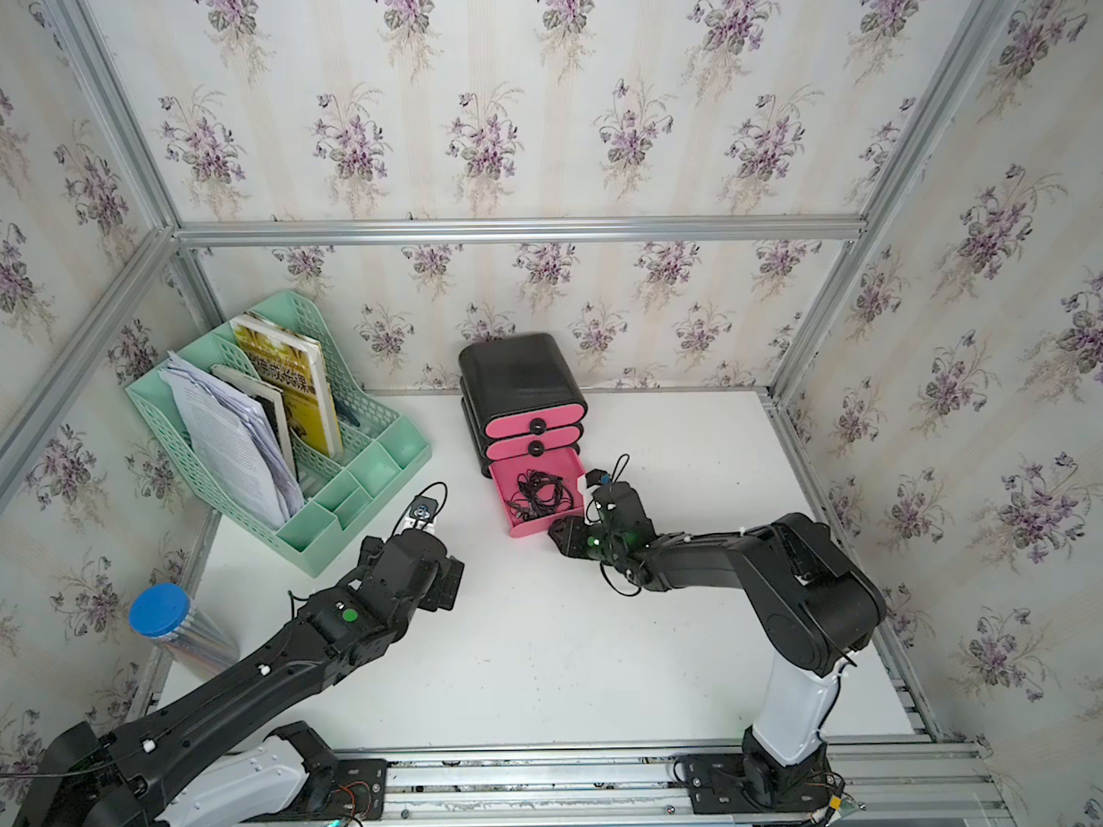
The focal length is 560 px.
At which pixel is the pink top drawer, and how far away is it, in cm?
(535, 422), 96.9 cm
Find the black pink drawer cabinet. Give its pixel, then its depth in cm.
(521, 397), 97.9 cm
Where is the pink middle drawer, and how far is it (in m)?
(535, 445), 1.014 m
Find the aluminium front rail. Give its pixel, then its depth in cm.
(542, 787), 76.5 cm
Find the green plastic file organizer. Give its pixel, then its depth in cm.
(344, 493), 99.1 cm
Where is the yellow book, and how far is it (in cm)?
(289, 360), 94.1 cm
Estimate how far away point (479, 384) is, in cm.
102.3
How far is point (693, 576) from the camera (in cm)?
65.9
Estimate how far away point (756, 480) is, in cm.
108.5
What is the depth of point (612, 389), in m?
1.267
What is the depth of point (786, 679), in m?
0.573
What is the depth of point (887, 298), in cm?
95.3
